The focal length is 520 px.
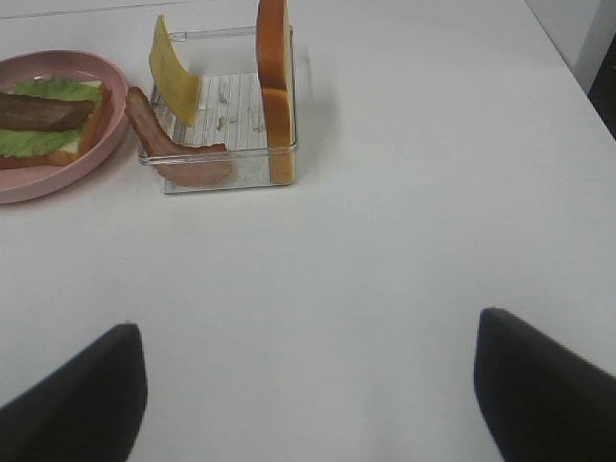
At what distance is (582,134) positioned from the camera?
47.8 cm

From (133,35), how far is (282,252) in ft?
1.24

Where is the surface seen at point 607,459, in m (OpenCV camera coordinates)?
(0.041, 0.032, 0.075)

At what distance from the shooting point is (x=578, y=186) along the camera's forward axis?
0.44 metres

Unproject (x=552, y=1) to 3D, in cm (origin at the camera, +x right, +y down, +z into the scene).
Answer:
(26.2, -24.6, 56.3)

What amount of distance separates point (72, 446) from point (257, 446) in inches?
10.06

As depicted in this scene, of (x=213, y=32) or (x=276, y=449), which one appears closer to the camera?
(x=276, y=449)

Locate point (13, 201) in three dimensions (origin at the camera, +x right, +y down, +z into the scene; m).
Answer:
(-0.252, -0.026, 0.448)

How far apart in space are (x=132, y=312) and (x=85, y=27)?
0.42 m

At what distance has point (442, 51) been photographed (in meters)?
0.57

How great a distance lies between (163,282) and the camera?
40.2 cm

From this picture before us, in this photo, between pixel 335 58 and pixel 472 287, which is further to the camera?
pixel 335 58

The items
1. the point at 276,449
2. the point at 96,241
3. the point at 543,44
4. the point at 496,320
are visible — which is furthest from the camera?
the point at 543,44

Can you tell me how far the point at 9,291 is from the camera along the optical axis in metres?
0.40

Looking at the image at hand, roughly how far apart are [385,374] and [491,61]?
14.59 inches

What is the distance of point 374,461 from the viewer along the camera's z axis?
12.35 inches

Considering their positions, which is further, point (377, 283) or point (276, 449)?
point (377, 283)

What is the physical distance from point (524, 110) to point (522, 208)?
0.13 meters

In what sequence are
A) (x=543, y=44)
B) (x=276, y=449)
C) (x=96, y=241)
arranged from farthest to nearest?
1. (x=543, y=44)
2. (x=96, y=241)
3. (x=276, y=449)

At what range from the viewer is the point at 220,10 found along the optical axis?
64.8 cm

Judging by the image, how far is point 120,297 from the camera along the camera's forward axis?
0.40 m

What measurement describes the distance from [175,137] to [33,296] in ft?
0.62

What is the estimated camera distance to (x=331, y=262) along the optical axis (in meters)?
0.40
